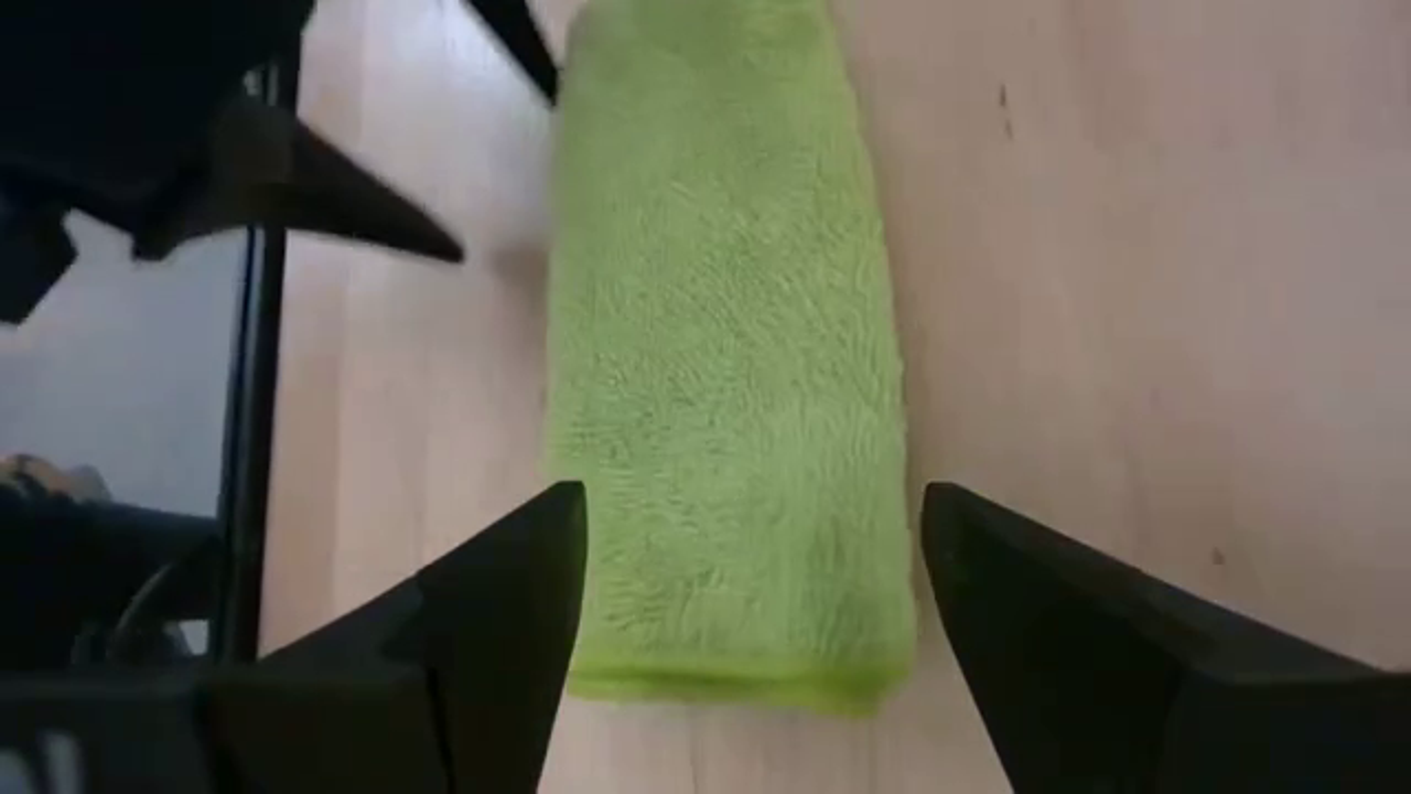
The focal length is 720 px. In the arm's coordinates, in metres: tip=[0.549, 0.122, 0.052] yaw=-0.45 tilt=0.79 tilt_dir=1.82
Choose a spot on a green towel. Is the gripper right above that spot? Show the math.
Green towel: at (728, 433)
Where the gripper would land: (867, 529)
Error right in the picture: about -0.027 m
Error up in the picture: about 0.021 m
Picture right, in the arm's axes = (cos(yaw), sin(yaw)) = (cos(-0.45), sin(-0.45)) = (0.900, -0.435)
Picture up, in the arm's axes = (-sin(yaw), cos(yaw)) = (0.435, 0.900)
Move = error right * picture right + error up * picture up = -0.027 * (0.900, -0.435) + 0.021 * (0.435, 0.900) = (-0.015, 0.031) m
New position = tip + move = (0.549, 0.122) + (-0.015, 0.031) = (0.534, 0.153) m
Distance to move = sqrt((-0.015)^2 + 0.031^2) = 0.034 m
Lined up (within 0.02 m)? 0.034 >= 0.02, so no
